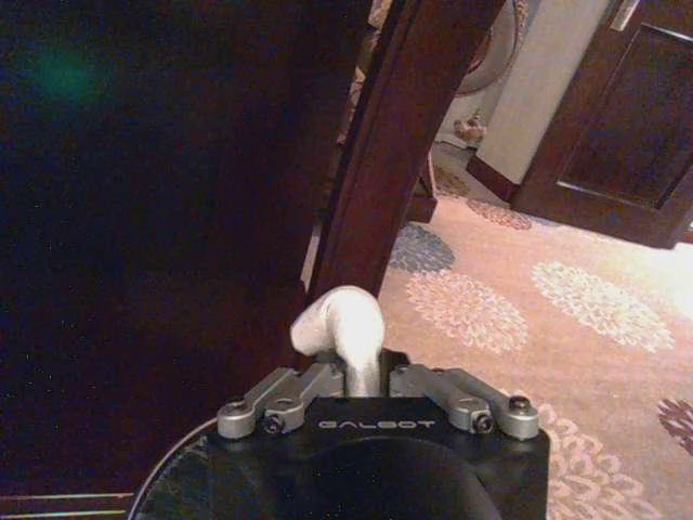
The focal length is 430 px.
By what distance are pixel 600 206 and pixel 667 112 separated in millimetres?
440

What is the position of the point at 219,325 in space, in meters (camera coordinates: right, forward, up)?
(-0.203, 0.702, -0.104)

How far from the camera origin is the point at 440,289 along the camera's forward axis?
3.751ft

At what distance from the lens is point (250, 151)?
2.265ft

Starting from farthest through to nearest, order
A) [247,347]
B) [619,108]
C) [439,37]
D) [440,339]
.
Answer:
[619,108], [440,339], [247,347], [439,37]

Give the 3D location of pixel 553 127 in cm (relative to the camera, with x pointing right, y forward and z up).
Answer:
(89.1, 177.3, 57.0)

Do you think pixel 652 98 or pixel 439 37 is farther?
pixel 652 98

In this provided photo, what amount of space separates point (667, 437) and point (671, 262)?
1.363 meters

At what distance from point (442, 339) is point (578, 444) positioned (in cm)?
32.3

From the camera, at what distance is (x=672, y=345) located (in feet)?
4.054

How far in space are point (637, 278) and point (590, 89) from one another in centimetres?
77.2

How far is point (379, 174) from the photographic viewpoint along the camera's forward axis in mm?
371

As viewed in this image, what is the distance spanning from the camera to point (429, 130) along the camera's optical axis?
1.153ft

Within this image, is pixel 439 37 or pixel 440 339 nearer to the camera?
pixel 439 37

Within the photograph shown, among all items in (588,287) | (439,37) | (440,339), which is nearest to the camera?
(439,37)

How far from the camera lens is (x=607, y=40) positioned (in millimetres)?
1596

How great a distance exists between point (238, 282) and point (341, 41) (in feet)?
1.479

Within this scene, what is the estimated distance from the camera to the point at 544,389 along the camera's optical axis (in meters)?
0.903

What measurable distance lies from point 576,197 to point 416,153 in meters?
1.843

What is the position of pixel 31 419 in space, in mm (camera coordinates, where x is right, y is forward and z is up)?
(-362, 489, -184)

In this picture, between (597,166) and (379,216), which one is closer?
(379,216)

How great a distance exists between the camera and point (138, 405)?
1.773ft

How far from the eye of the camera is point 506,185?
202.8cm
